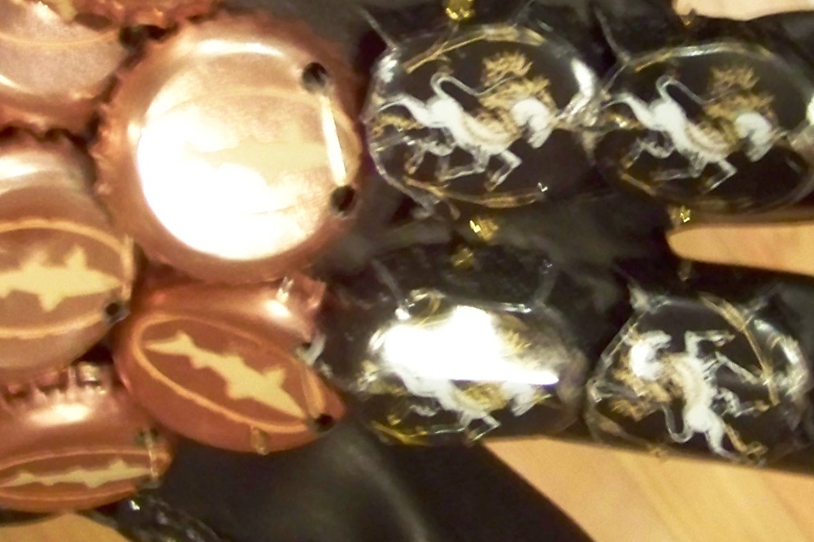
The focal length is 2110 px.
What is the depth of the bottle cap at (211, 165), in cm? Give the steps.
Edge pixels: (90, 150), (364, 150)
Actual size ≈ 3.1 cm
Size in pixels = 364 - 90 = 274 px
Depth = focal length × actual size / size in pixels = 2110 × 3.1 / 274 = 23.9 cm
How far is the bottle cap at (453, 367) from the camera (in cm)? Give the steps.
Edge pixels: (318, 365), (588, 365)
Actual size ≈ 3.1 cm
Size in pixels = 588 - 318 = 270 px
Depth = focal length × actual size / size in pixels = 2110 × 3.1 / 270 = 24.2 cm
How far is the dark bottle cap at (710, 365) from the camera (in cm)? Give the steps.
Edge pixels: (590, 379), (807, 411)
Actual size ≈ 2.6 cm
Size in pixels = √((807 - 590)² + (411 - 379)²) = 219 px
Depth = focal length × actual size / size in pixels = 2110 × 2.6 / 219 = 25.1 cm
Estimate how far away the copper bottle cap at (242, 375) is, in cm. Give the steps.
Edge pixels: (121, 379), (322, 379)
Actual size ≈ 2.4 cm
Size in pixels = 322 - 121 = 201 px
Depth = focal length × actual size / size in pixels = 2110 × 2.4 / 201 = 25.2 cm
